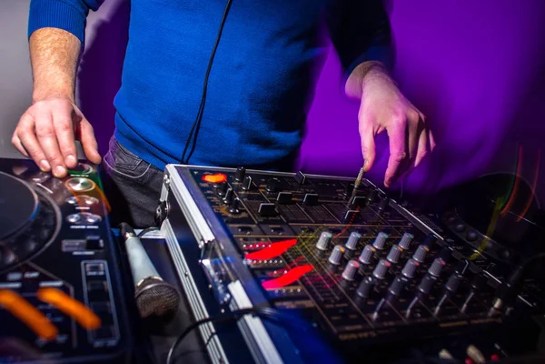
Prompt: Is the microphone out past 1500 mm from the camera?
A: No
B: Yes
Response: A

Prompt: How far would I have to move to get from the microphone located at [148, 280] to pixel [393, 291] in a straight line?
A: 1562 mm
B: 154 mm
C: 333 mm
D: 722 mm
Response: C

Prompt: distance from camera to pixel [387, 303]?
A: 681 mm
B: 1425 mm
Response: A

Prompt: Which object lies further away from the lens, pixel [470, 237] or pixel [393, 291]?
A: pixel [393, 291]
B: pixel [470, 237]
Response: B

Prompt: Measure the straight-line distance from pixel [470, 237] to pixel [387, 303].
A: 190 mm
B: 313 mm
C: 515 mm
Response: B

